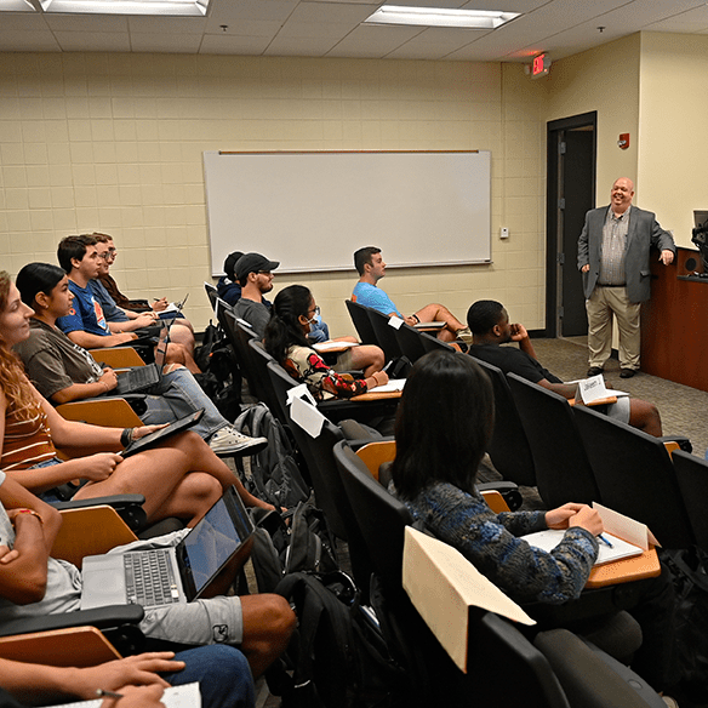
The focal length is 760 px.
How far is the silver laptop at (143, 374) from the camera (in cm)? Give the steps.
Edges: (160, 332), (160, 393)
Actual size ≈ 28.2 cm
Size in the image = 393 − 332 = 61 px
Distance = focal length × actual size / size in the image = 760 × 28.2 / 61 = 351.3 cm
